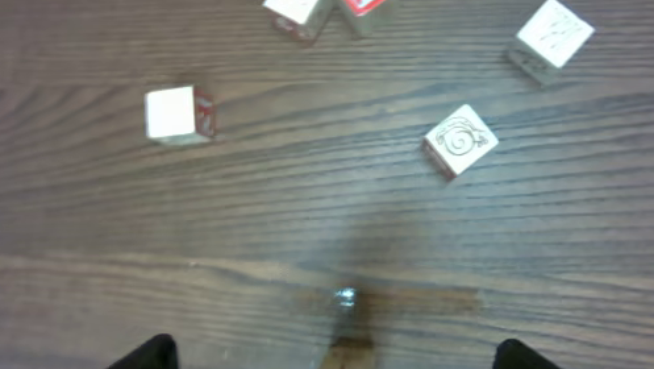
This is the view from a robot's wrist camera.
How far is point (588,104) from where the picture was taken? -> around 254 mm
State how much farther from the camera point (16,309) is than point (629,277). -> around 71 mm
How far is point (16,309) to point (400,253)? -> around 277 mm
